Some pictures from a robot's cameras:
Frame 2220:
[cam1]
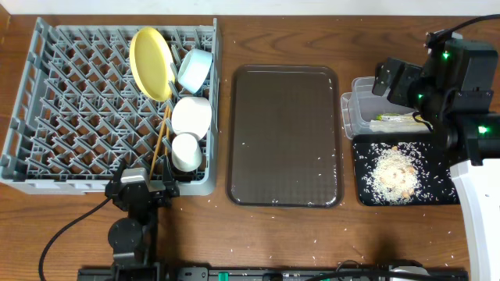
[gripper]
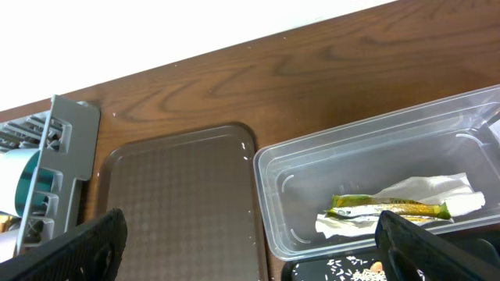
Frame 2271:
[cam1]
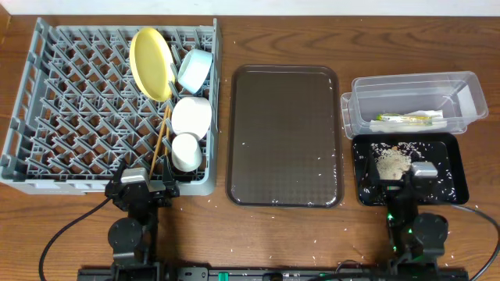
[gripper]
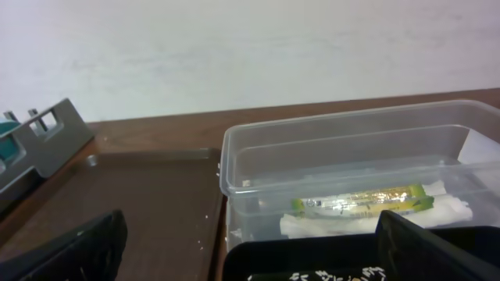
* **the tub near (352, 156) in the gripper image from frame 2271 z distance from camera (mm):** 361
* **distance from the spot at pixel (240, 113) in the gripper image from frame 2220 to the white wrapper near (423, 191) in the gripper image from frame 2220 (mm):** 297
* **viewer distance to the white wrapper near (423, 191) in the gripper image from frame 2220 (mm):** 317
